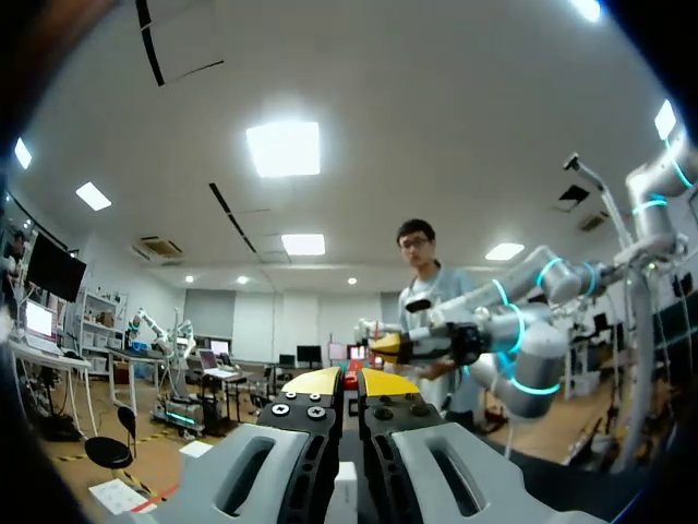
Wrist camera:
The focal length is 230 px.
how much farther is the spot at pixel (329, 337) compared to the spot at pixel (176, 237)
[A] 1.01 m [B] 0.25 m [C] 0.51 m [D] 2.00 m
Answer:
D
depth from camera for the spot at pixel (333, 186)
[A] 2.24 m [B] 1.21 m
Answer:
A
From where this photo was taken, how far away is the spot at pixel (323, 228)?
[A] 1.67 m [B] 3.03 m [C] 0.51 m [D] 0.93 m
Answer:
B
